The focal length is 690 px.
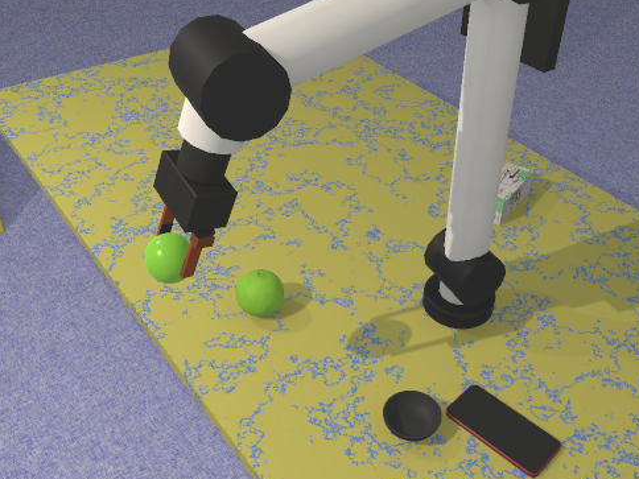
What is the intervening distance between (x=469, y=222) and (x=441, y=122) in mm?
725

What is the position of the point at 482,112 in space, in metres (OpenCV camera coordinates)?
(0.220, -0.171, 0.920)

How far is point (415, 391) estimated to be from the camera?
101.2cm

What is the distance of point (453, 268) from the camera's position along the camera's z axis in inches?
43.04

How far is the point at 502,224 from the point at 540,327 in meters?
0.289

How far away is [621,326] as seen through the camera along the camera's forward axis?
1149 mm

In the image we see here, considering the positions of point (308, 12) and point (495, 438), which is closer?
point (308, 12)

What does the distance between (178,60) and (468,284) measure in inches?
23.30

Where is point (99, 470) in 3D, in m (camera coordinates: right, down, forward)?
(-0.531, 0.561, 1.719)

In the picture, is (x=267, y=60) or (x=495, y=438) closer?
(x=267, y=60)

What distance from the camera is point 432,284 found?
1.186 metres

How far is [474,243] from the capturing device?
106.2 centimetres

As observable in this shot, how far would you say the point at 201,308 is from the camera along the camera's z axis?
47.10 inches

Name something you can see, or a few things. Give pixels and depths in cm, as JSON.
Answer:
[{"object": "phone", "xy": [503, 430], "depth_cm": 97.8}, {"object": "bowl", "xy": [412, 415], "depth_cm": 100.8}]

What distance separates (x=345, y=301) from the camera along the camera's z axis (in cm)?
120.5

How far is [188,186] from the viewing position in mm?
756

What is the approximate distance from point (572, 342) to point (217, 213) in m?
0.663

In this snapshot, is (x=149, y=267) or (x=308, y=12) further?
(x=149, y=267)
